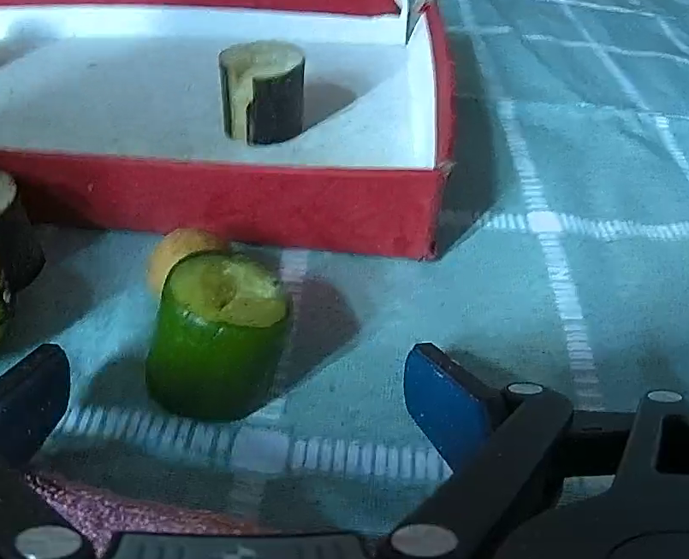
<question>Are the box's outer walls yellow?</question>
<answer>No, they're red.</answer>
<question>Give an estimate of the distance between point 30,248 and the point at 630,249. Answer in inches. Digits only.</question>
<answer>8.4</answer>
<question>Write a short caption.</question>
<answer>A gripper reaches toward cut vegetable pieces near a shallow box on a checked cloth.</answer>
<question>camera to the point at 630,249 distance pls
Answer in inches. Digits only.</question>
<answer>9.0</answer>
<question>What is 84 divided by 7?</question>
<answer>12</answer>
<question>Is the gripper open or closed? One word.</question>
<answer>Open</answer>
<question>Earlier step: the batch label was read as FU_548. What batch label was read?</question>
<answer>FU_548</answer>
